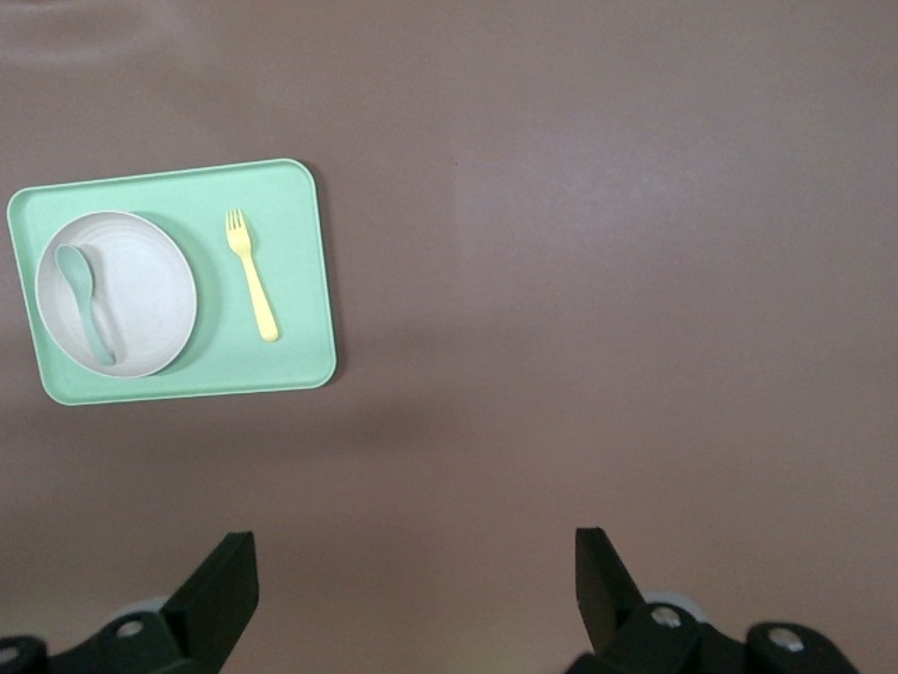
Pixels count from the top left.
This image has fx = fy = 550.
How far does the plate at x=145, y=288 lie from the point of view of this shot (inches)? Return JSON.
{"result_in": 25.6}

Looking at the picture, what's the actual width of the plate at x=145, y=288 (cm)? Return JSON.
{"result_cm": 18.4}

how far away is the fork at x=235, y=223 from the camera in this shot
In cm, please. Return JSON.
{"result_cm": 62.9}

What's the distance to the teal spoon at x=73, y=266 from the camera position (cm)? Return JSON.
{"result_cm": 63.3}

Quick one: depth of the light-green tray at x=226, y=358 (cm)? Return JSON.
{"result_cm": 65.9}

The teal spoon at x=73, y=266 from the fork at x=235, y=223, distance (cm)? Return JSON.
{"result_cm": 19.9}

